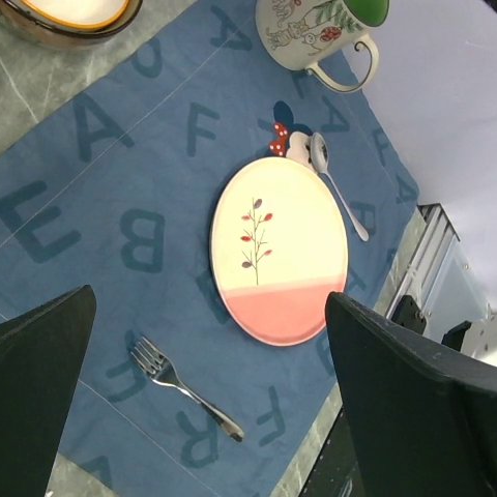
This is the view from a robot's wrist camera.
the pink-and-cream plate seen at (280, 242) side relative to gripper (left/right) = right
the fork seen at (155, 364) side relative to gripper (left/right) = left
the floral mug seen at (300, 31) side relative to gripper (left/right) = right
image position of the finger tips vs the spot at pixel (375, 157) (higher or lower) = lower
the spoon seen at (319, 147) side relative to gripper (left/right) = right
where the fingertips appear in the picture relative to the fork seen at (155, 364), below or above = above
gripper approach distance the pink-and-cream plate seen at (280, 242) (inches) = 8.6
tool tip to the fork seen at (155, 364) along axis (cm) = 6.9
